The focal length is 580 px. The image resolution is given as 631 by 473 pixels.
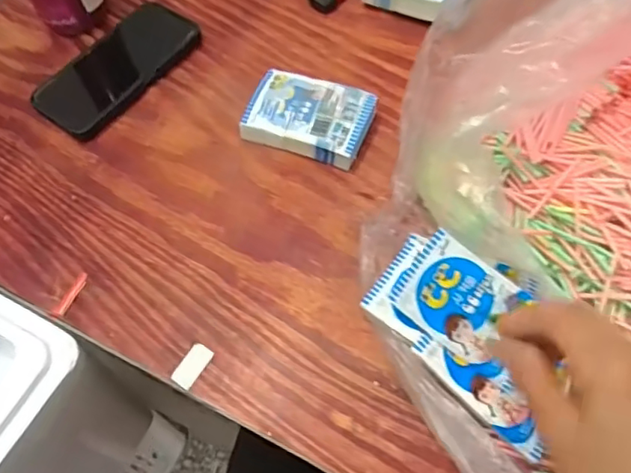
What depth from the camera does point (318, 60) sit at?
57.3cm

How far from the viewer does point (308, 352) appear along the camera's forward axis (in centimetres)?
43.0

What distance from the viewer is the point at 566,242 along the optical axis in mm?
436

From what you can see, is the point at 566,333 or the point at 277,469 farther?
the point at 277,469

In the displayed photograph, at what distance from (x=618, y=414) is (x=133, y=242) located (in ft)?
1.219

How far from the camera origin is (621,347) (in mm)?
267

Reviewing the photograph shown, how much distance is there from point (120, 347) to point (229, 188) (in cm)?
15.8

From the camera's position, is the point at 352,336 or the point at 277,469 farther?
the point at 277,469

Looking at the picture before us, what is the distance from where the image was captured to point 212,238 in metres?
0.481

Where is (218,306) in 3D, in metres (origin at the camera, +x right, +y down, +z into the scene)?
(-0.075, 0.054, 0.450)

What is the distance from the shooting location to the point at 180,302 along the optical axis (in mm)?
453

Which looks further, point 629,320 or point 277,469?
point 277,469

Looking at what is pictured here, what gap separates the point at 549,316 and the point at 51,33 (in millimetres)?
571

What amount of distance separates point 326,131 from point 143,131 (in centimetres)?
17.5

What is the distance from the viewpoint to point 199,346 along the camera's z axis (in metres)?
0.435

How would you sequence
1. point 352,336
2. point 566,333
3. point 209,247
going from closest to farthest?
point 566,333, point 352,336, point 209,247

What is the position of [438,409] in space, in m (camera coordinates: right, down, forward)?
(0.080, 0.113, 0.379)

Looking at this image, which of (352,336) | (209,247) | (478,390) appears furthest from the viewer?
(209,247)

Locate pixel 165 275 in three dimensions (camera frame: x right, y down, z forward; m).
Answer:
(-0.121, 0.031, 0.465)

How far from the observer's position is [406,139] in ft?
1.476

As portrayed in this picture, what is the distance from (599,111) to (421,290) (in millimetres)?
223

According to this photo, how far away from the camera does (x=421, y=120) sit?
439 millimetres

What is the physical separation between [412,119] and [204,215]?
0.616ft
